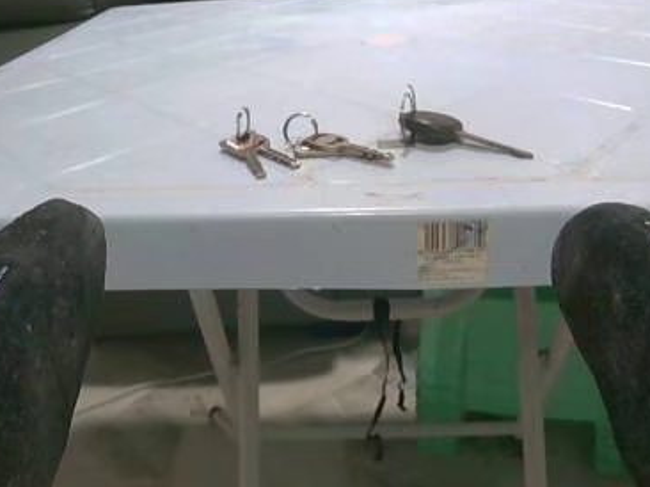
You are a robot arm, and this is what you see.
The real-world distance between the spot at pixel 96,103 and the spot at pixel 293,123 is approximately 170 mm.
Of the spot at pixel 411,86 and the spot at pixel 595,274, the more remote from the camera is the spot at pixel 411,86.
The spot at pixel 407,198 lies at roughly 341 mm from the camera.
